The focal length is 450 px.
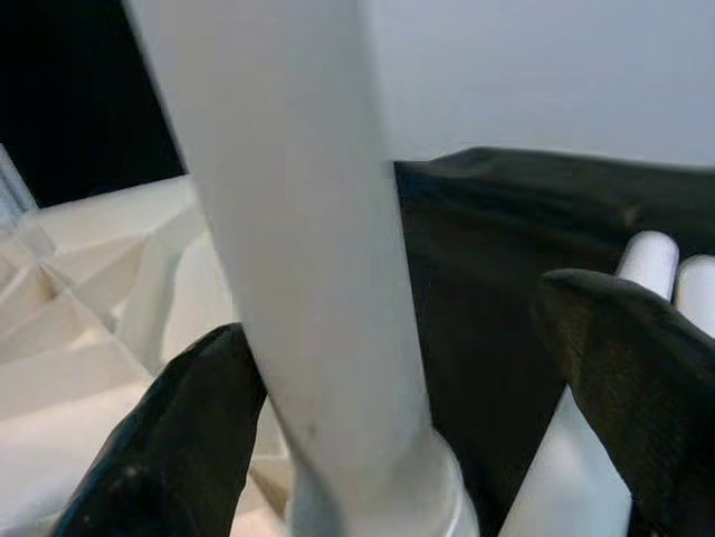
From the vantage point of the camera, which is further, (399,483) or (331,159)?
(399,483)

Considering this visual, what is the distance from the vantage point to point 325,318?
0.239ft

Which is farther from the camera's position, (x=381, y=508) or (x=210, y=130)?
(x=381, y=508)

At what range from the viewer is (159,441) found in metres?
0.062

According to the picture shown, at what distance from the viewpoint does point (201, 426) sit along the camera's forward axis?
0.069 metres

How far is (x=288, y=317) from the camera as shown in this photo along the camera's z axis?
7.3 centimetres

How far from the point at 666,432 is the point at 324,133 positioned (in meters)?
0.062

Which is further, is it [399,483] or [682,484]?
[399,483]

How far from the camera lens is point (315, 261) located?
68 mm

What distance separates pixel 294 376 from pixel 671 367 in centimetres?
5.7

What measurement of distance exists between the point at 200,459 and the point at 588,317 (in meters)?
0.068

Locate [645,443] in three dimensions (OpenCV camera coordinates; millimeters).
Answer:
(42, 26, 66)

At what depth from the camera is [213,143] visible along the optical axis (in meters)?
0.062

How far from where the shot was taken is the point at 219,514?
0.229 feet

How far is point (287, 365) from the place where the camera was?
78 millimetres

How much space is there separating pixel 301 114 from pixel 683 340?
62mm

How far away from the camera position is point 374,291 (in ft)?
0.243

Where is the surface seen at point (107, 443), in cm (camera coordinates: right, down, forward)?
(-3.5, 2.5, 6.3)

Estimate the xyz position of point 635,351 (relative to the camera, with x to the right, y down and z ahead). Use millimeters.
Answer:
(42, 14, 69)

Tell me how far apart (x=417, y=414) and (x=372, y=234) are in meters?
0.040
